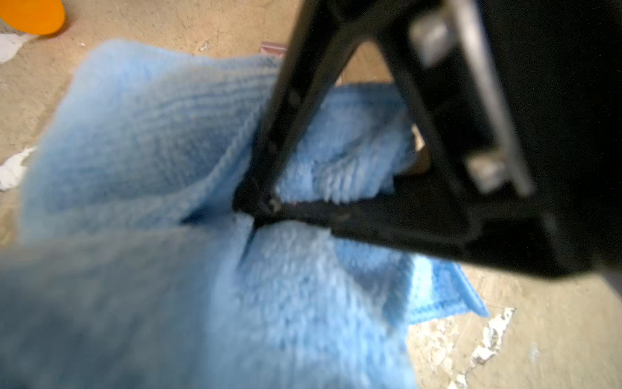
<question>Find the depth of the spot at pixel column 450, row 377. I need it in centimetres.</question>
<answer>10.3 centimetres.</answer>
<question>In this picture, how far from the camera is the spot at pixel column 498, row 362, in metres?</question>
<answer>0.108 metres.</answer>
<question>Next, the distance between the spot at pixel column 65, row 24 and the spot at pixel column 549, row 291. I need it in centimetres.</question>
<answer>31.1 centimetres.</answer>
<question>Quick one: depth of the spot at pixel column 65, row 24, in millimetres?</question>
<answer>126 millimetres.</answer>
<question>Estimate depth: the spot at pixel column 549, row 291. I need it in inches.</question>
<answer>4.8 inches.</answer>
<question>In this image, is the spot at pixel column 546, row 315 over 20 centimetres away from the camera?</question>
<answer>No.</answer>
